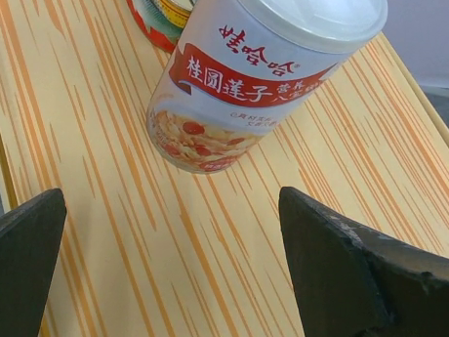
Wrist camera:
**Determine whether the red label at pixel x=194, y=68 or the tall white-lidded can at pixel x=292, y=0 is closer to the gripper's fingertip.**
the red label

